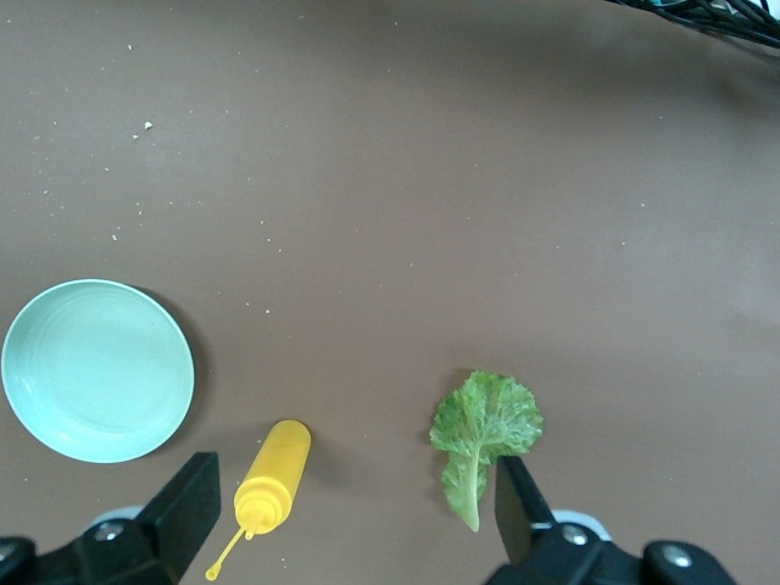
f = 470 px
Placing cropped thumbnails of the yellow squeeze bottle at pixel (263, 499) and the lettuce leaf side by side in their original left-to-right order, which would be at the left end, the yellow squeeze bottle at pixel (263, 499) or the lettuce leaf?
(A) the lettuce leaf
(B) the yellow squeeze bottle
B
From the camera's view, which side of the yellow squeeze bottle at pixel (263, 499) should I push, right or left, to slide it toward the lettuce leaf?
(A) right
(B) left
B
